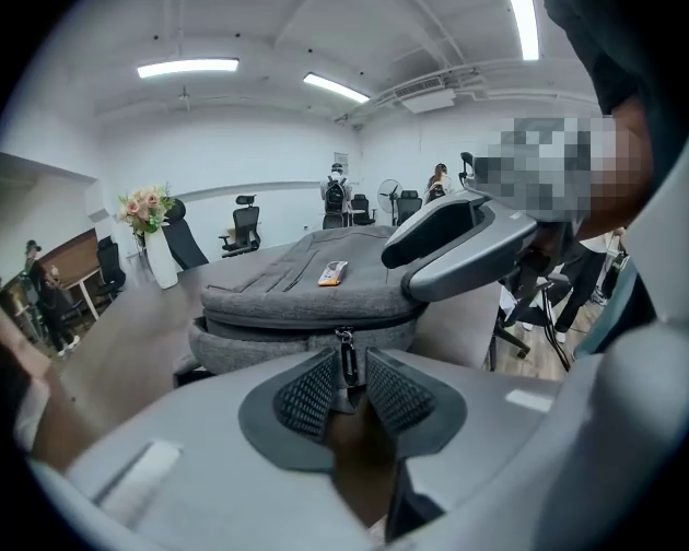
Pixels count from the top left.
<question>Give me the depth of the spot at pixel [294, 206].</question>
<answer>approximately 347.3cm</answer>
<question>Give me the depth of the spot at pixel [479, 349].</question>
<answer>approximately 16.6cm</answer>
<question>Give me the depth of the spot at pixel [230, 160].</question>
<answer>approximately 227.7cm</answer>
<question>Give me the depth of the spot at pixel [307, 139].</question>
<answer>approximately 300.3cm</answer>
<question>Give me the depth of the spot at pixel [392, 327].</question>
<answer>approximately 12.1cm</answer>
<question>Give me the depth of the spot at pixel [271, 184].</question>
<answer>approximately 298.8cm</answer>
